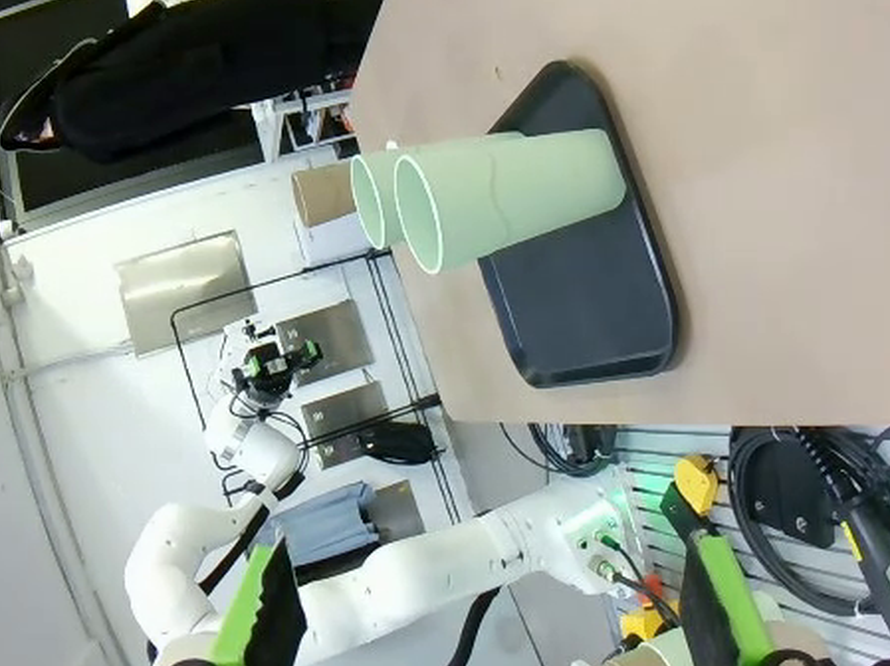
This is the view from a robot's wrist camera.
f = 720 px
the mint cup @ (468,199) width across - 7.2cm
